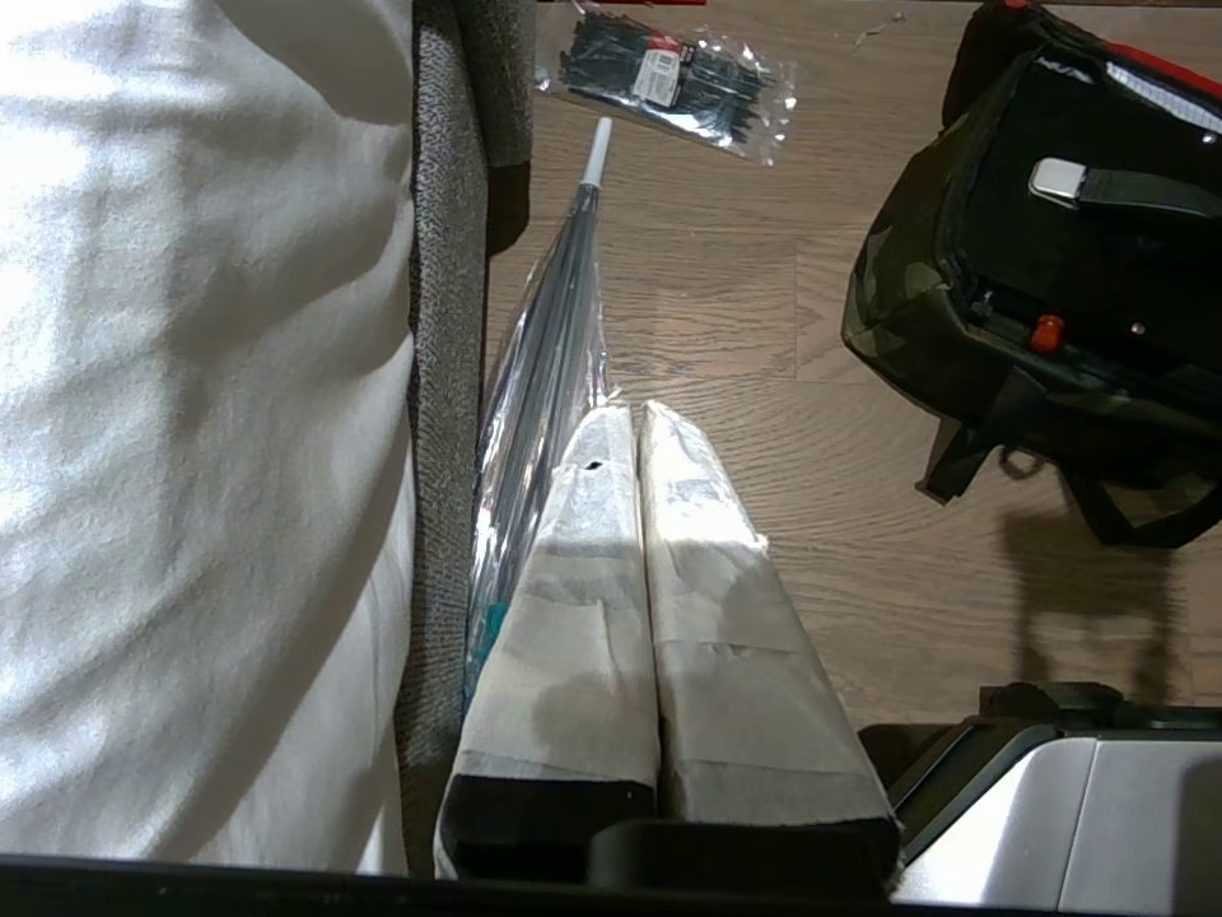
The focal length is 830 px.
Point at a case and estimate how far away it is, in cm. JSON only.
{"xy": [1139, 269], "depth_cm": 55.4}
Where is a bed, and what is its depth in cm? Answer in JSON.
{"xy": [59, 420], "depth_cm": 14.9}
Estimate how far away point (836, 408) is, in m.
0.710
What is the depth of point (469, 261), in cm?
51.9
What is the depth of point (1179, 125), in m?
0.577
